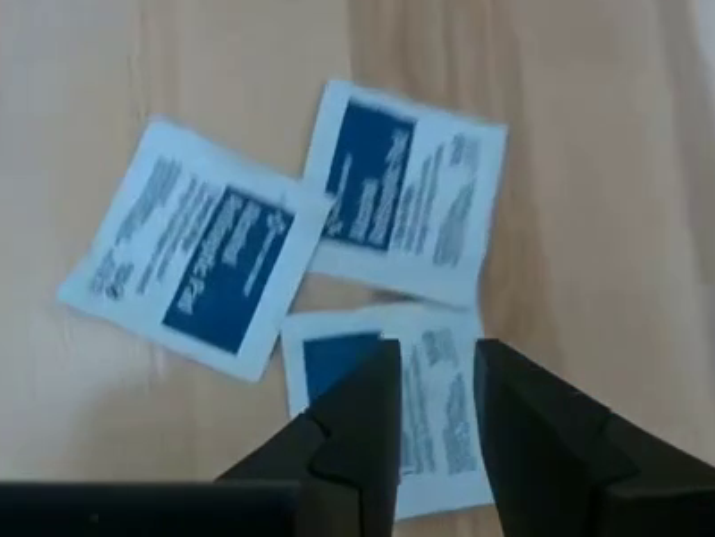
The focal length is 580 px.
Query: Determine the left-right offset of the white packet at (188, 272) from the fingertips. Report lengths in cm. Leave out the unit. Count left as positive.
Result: +6
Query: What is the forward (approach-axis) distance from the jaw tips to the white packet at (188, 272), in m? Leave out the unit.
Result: 0.03
